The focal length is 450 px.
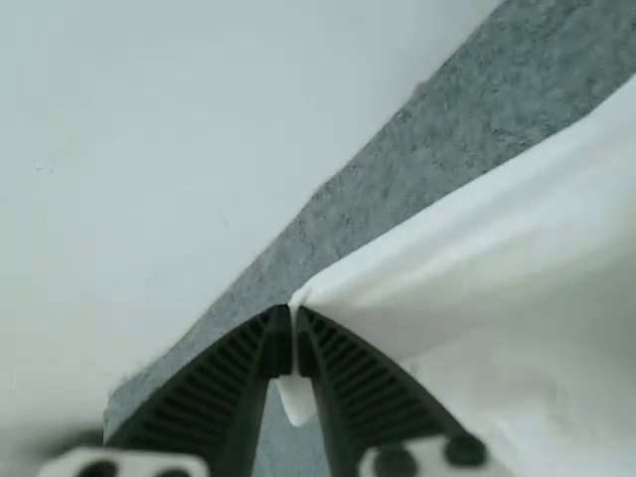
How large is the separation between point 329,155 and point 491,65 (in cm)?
13.1

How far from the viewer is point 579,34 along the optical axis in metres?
0.252

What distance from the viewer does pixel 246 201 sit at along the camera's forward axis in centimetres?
36.9

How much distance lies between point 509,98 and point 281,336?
0.226 metres

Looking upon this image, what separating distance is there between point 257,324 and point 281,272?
0.829 ft

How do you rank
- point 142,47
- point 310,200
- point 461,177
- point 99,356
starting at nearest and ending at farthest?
1. point 142,47
2. point 461,177
3. point 310,200
4. point 99,356

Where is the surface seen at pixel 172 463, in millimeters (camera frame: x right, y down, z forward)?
(-24, 37, 74)

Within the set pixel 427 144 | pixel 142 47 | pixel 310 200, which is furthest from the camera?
pixel 310 200

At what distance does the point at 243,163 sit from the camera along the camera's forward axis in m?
0.339

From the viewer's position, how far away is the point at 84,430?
1.835ft

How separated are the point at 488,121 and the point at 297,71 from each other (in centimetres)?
12.7

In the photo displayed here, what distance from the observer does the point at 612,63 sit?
0.233m

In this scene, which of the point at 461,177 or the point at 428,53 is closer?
the point at 461,177

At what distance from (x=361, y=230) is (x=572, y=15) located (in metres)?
0.181

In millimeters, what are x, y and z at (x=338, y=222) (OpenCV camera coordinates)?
(17, -14, 345)

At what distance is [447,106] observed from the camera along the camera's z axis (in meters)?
0.306

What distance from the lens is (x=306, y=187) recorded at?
37.6 cm

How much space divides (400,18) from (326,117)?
82 millimetres

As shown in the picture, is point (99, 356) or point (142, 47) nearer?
point (142, 47)

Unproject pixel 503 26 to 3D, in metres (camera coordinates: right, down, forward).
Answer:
(0.122, -0.140, 0.295)

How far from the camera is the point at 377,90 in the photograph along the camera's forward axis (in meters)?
0.331

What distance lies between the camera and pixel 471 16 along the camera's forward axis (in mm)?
308
